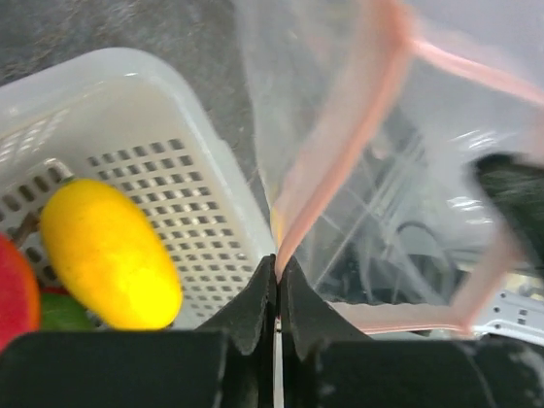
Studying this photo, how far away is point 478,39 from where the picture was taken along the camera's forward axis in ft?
1.685

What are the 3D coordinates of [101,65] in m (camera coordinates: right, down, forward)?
(-0.068, -0.055, 0.155)

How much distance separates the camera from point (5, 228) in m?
0.218

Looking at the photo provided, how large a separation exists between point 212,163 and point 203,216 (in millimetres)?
42

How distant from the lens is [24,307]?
0.142 m

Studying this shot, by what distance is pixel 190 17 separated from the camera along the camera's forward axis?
1.003 feet

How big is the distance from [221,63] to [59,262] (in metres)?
0.213

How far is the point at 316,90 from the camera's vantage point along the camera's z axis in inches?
13.20

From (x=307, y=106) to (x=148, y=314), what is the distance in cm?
21.4

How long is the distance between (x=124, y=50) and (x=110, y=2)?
12.8 centimetres

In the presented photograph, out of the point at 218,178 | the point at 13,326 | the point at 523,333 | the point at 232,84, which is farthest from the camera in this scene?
the point at 523,333

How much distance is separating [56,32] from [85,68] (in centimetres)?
11.6

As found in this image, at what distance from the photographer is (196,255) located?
25.7cm

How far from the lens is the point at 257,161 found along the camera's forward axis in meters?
0.367

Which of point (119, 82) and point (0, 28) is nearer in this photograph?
point (119, 82)

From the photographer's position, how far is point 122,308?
0.216m

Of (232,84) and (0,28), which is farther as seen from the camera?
(232,84)

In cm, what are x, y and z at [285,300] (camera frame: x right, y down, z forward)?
(0.3, 2.5, 9.7)

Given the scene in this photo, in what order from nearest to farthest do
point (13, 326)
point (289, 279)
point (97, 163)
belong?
1. point (289, 279)
2. point (13, 326)
3. point (97, 163)

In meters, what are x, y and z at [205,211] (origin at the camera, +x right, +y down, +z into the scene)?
(-0.039, 0.004, 0.225)

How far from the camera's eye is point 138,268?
0.211 m

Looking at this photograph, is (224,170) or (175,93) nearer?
(175,93)

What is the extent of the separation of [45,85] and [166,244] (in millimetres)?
139
